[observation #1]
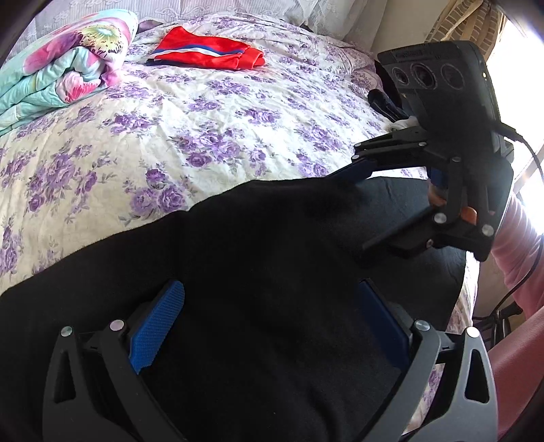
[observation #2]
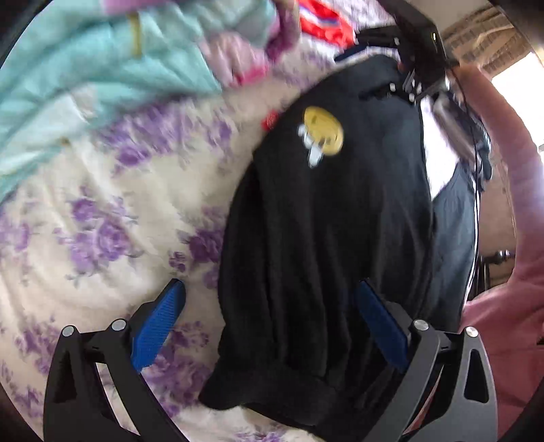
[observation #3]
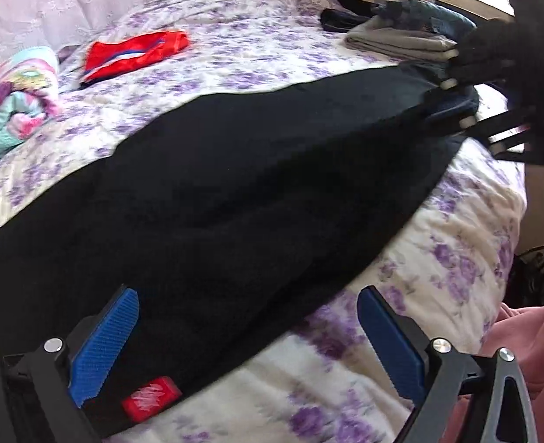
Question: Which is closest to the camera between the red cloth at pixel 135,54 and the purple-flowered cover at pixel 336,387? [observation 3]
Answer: The nearer one is the purple-flowered cover.

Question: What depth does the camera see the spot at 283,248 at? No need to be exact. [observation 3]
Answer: 15 cm, roughly.

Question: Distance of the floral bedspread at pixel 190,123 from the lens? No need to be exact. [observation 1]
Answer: About 19 cm.

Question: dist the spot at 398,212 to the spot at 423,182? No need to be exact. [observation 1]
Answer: My estimate is 17 cm.

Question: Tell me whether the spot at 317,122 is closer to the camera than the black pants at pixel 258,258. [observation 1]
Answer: no

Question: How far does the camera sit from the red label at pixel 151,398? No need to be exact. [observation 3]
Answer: The camera is 9 cm from the red label at pixel 151,398.

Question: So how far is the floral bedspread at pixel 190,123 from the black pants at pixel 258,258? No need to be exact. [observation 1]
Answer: Around 16 cm.

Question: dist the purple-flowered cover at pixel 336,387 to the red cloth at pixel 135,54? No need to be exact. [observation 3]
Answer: Approximately 62 cm.

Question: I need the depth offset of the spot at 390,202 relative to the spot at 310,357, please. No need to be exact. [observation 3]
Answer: About 6 cm.

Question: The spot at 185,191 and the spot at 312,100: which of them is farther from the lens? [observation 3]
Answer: It's the spot at 312,100.

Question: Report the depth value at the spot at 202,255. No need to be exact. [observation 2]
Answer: Roughly 10 cm.

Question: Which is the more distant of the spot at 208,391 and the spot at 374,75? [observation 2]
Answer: The spot at 374,75 lies farther out.

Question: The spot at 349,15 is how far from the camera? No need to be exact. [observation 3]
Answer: Roughly 57 cm.

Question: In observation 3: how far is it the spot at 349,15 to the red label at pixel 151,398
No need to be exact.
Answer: The distance is about 85 cm.

